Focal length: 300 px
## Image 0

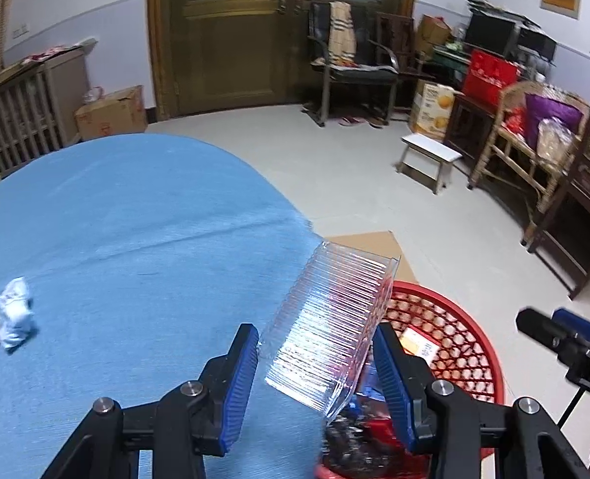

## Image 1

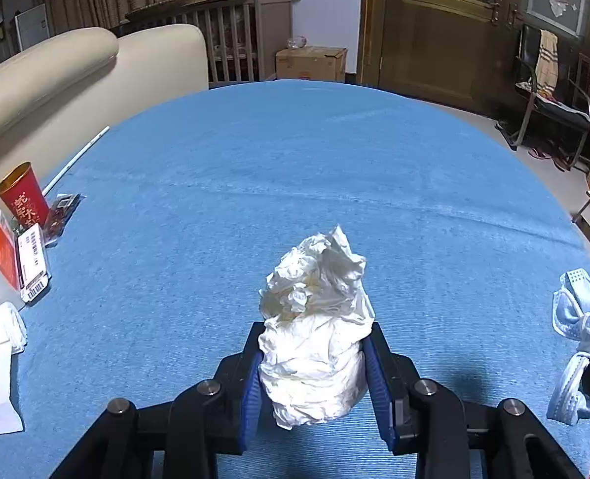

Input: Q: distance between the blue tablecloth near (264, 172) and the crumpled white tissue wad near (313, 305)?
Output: 0.28 m
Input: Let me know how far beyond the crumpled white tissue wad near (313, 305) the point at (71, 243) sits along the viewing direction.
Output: 0.19 m
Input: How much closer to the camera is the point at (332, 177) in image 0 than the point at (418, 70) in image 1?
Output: 0.48 m
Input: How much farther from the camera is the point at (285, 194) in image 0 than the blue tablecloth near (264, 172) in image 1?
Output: 1.13 m
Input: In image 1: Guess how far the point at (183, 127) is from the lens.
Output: 0.49 m
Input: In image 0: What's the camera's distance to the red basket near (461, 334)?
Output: 0.31 m
